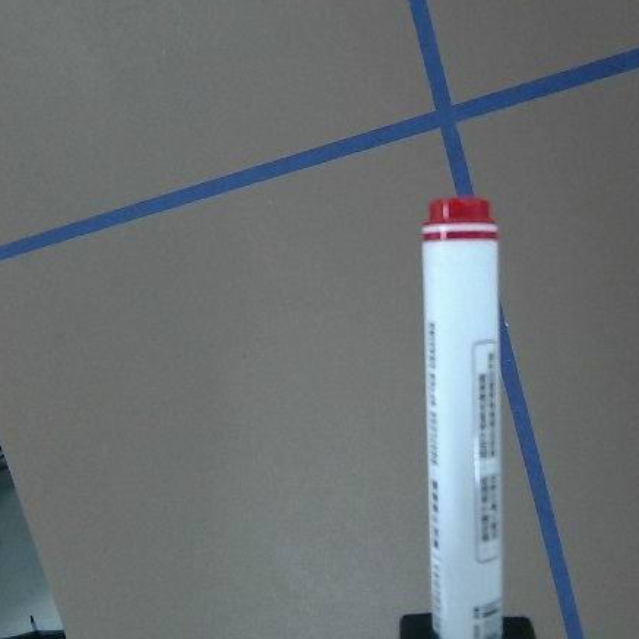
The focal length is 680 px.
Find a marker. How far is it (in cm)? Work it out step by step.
Location: (461, 230)
Endpoints: (427, 419), (499, 417)
Size in pixels = √((499 − 427)² + (419 − 417)²) = 72 px
Actual size ≈ 1.3 cm
Distance = focal length × actual size / size in pixels = 680 × 1.3 / 72 = 12.3 cm
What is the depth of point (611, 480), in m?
0.42
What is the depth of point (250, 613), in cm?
49.6
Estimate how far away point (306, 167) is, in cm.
42.5
